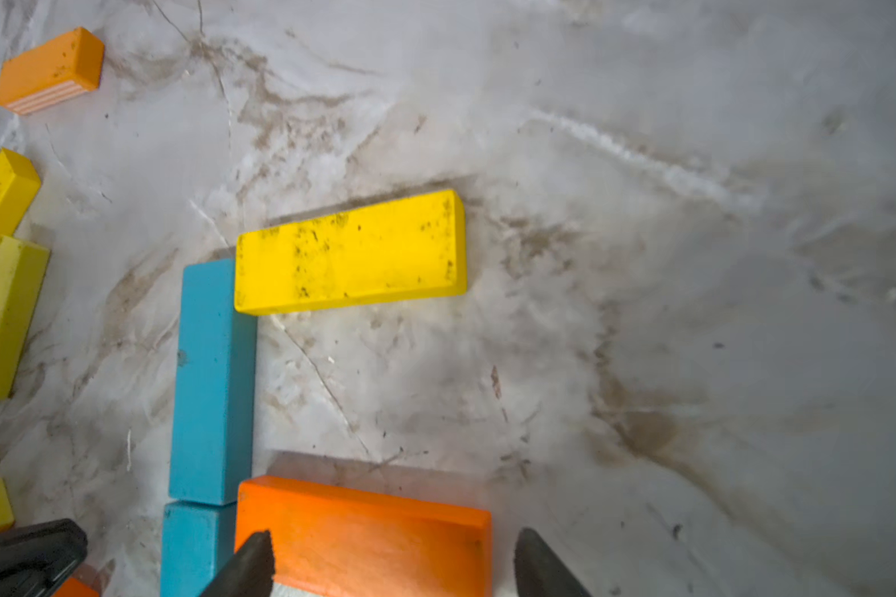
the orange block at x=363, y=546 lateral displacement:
Left by 1 centimeter.
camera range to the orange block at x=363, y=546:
12 centimeters.
